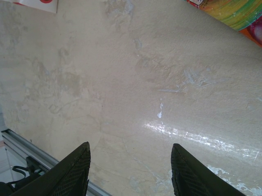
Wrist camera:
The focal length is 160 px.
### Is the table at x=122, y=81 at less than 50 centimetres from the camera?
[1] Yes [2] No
1

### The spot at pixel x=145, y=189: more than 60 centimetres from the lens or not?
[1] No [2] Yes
1

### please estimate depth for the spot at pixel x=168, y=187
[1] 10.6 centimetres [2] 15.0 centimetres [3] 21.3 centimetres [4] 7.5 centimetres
3

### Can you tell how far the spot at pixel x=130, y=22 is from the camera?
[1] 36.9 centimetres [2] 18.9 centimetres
2

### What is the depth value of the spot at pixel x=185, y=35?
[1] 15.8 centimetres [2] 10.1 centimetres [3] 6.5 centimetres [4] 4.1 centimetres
1

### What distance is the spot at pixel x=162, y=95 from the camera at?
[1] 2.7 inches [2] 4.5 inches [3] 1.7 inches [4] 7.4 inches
4

